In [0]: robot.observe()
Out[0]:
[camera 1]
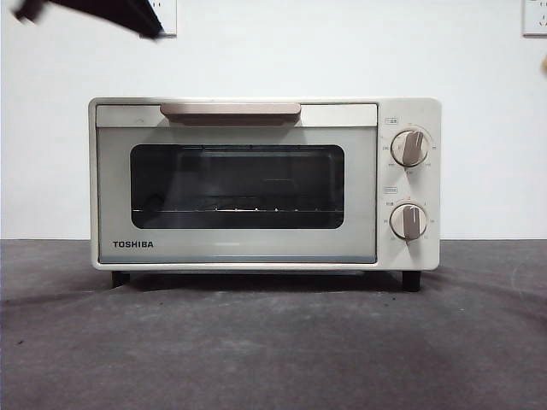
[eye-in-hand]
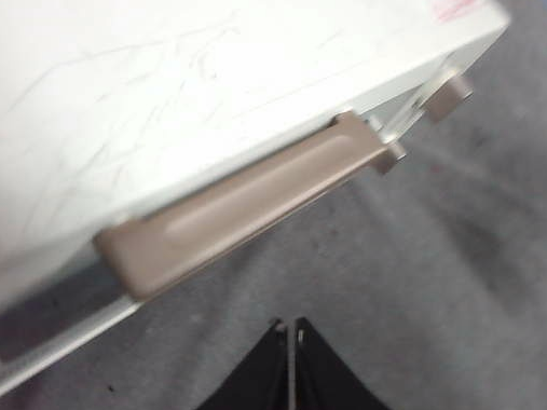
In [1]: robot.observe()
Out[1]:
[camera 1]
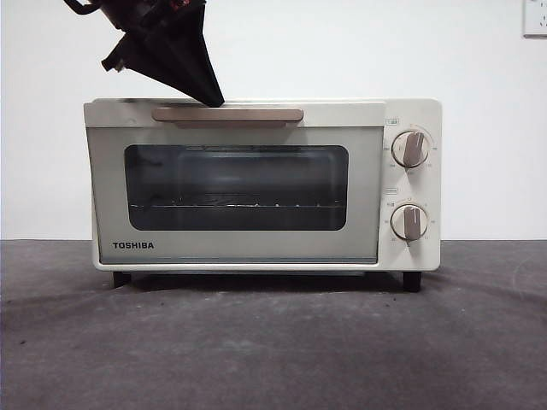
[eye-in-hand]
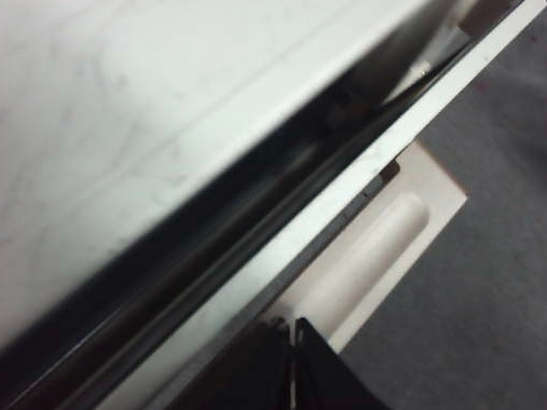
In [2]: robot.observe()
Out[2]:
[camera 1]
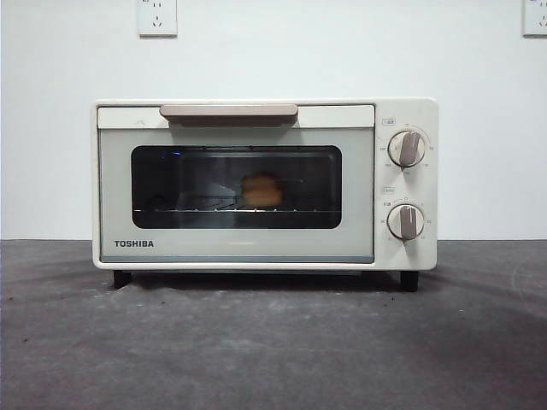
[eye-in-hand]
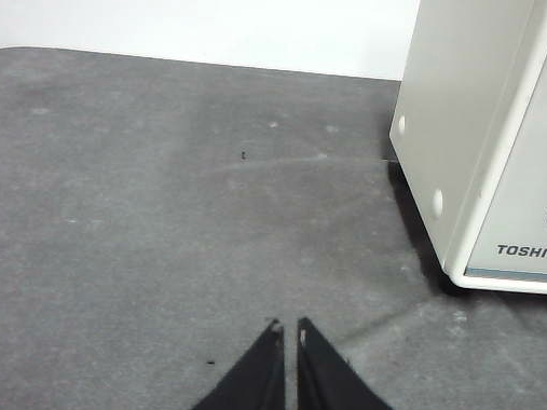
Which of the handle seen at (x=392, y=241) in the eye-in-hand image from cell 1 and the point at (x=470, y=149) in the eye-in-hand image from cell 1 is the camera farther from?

The point at (x=470, y=149) in the eye-in-hand image from cell 1 is the more distant one.

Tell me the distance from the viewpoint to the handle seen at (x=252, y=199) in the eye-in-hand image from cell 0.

About 0.193 metres from the camera.

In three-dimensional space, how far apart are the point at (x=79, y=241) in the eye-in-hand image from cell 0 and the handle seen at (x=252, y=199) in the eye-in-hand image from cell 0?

The distance is about 0.064 metres.

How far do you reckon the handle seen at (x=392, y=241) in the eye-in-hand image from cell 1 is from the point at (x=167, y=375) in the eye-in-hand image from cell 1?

I'd say 0.064 metres.

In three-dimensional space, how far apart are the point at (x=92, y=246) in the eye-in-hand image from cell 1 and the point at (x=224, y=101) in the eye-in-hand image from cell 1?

About 0.048 metres.

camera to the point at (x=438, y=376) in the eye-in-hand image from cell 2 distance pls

It's about 0.254 metres away.

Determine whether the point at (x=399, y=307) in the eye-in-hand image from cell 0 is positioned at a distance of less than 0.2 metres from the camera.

No

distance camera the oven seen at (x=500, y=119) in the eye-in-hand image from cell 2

Estimated at 0.231 metres.

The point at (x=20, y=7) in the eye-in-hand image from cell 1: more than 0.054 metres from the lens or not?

Yes

